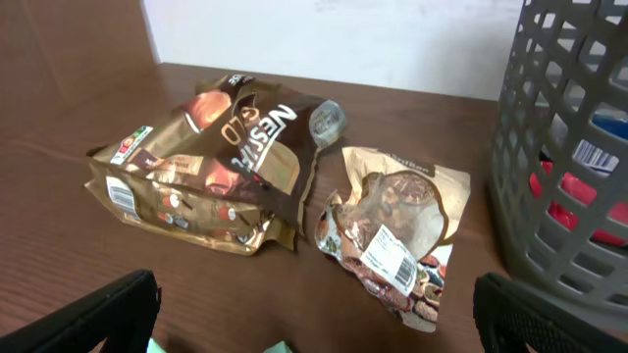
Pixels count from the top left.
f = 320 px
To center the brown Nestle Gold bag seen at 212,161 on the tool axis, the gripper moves 9.0 cm to the left and 3.8 cm down.
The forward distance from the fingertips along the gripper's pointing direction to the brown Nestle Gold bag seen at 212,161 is 18.5 cm.
